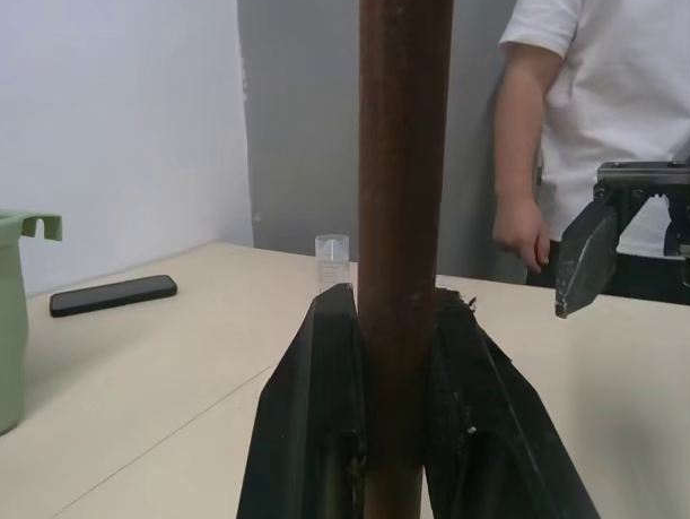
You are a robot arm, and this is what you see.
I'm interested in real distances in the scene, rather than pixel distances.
- Compute the norm of the vector from the spot at column 243, row 176 to the spot at column 672, row 207.
- Approx. 80.9 centimetres
- I want the one farther from the camera, the spot at column 459, row 337 or the spot at column 672, row 207.
- The spot at column 672, row 207
- Less than 200 centimetres between the lens and the spot at column 234, row 154?
- Yes
- What's the distance from my viewpoint to the spot at column 140, row 446?
- Approx. 29.1 centimetres
- From the camera, how far is the spot at column 177, row 452?
- Approx. 28.4 centimetres
